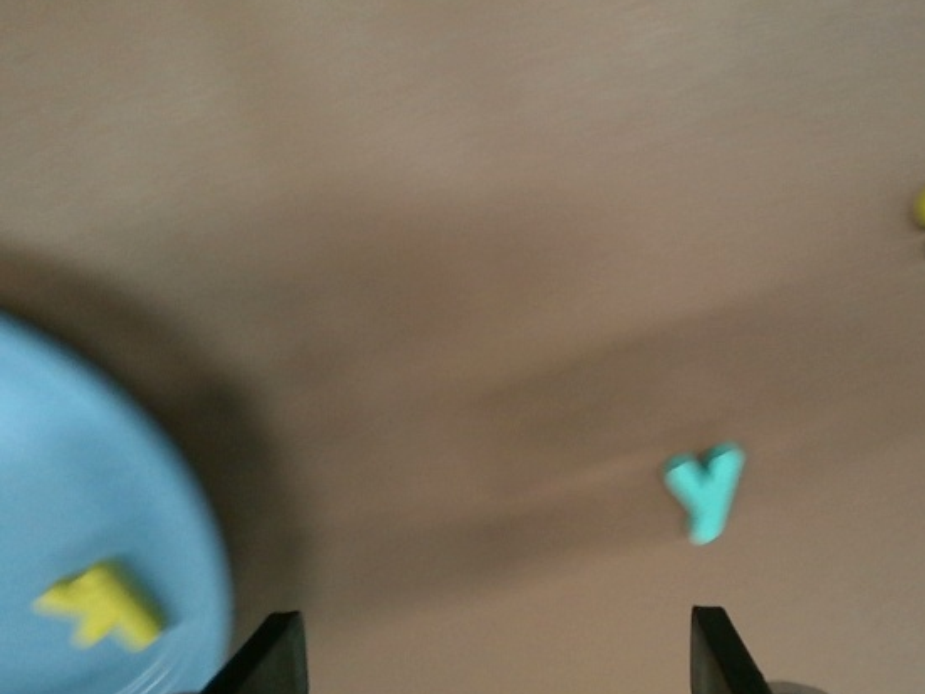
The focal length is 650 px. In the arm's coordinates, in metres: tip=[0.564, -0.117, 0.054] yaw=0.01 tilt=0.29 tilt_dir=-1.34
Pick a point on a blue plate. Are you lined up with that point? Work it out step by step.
Blue plate: pixel (98, 486)
Where the gripper would land: (500, 495)
Error right in the picture: about -0.127 m
Error up in the picture: about 0.013 m
Picture right, in the arm's axes = (cos(yaw), sin(yaw)) = (cos(0.01), sin(0.01)) = (1.000, 0.010)
Picture up, in the arm's axes = (-sin(yaw), cos(yaw)) = (-0.010, 1.000)
Move = error right * picture right + error up * picture up = -0.127 * (1.000, 0.010) + 0.013 * (-0.010, 1.000) = (-0.127, 0.012) m
New position = tip + move = (0.564, -0.117) + (-0.127, 0.012) = (0.437, -0.105) m
Length of the move = sqrt((-0.127)^2 + 0.012^2) = 0.128 m
Lined up (within 0.02 m)? 0.128 >= 0.02, so no
